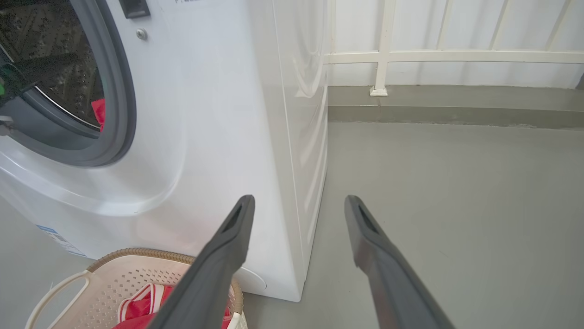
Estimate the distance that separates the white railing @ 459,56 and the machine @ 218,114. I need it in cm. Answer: The distance from the white railing @ 459,56 to the machine @ 218,114 is 92.7cm.
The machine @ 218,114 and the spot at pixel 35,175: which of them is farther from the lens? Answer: Of the pair the machine @ 218,114 and the spot at pixel 35,175, the one farther out is the spot at pixel 35,175.
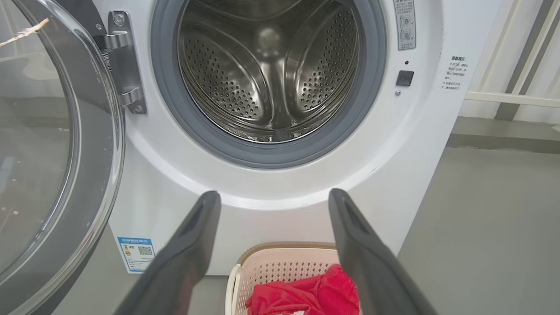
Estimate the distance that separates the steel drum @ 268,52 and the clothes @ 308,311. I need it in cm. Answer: The distance from the steel drum @ 268,52 to the clothes @ 308,311 is 57.2cm.
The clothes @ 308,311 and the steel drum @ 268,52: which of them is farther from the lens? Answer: Of the pair the clothes @ 308,311 and the steel drum @ 268,52, the one farther out is the steel drum.
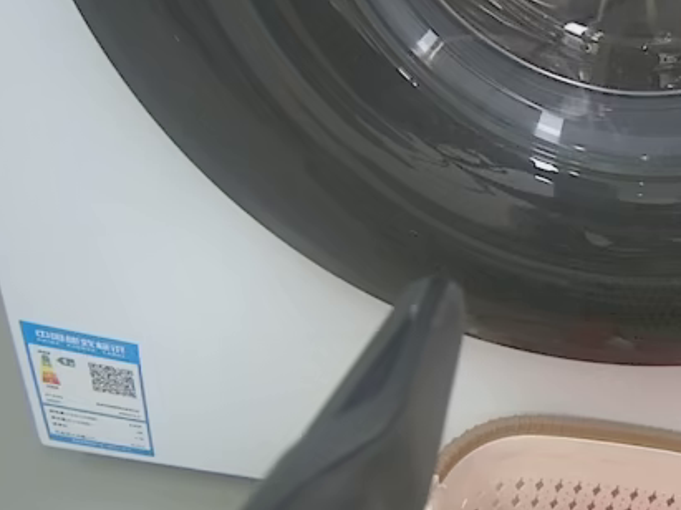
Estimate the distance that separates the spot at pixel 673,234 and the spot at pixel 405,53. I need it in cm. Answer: The distance from the spot at pixel 673,234 to the spot at pixel 405,53 is 15.3cm.
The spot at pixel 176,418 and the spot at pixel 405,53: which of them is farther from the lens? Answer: Of the pair the spot at pixel 176,418 and the spot at pixel 405,53, the one farther out is the spot at pixel 176,418.
